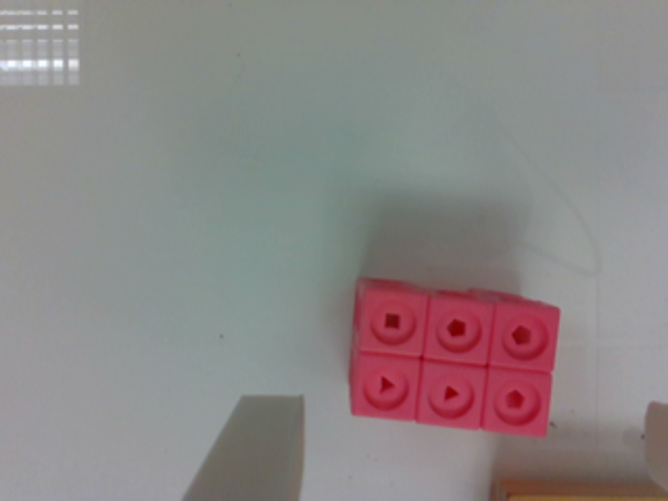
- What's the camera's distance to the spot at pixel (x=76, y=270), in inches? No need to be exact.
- Roughly 9 inches.
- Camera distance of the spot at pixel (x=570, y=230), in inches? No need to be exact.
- Roughly 9 inches.
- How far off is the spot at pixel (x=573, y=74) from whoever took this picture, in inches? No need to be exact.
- Roughly 9 inches.
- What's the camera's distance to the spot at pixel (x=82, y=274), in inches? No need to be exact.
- Roughly 9 inches.
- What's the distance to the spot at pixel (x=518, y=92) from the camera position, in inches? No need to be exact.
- Roughly 9 inches.
